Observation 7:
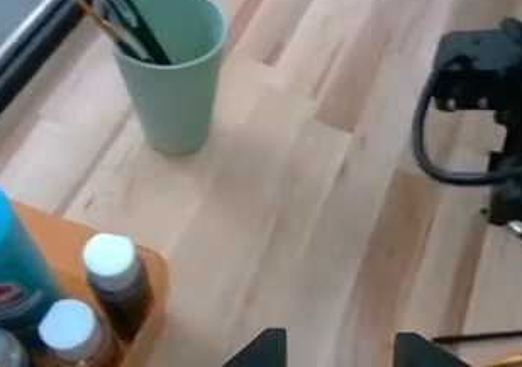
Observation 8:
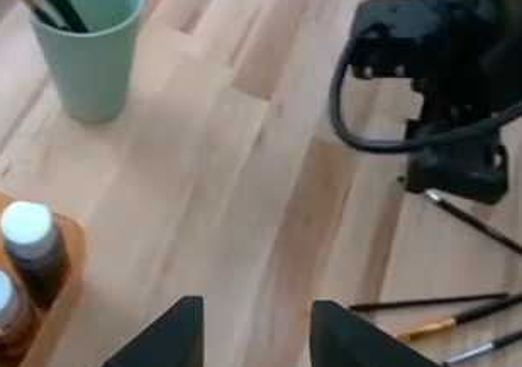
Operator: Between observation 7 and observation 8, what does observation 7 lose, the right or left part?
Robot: Right
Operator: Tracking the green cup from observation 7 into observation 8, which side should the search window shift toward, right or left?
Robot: Left
